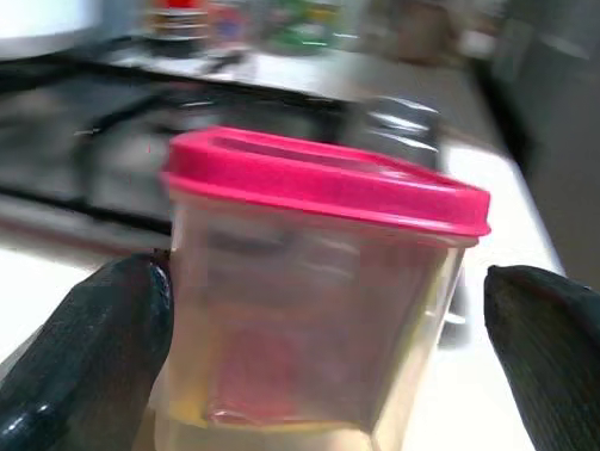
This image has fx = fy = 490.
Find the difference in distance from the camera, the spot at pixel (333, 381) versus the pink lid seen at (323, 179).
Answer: 2.0 cm
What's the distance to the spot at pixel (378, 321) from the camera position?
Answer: 9.8 cm
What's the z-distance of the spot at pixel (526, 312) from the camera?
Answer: 8.6 cm
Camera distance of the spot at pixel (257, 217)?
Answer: 8.8 cm
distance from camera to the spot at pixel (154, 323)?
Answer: 8.8 cm
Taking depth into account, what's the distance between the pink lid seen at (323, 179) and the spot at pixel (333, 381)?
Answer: 4.6 cm
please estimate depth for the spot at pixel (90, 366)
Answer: 6.2 cm
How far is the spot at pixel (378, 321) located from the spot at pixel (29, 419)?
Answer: 6.4 cm
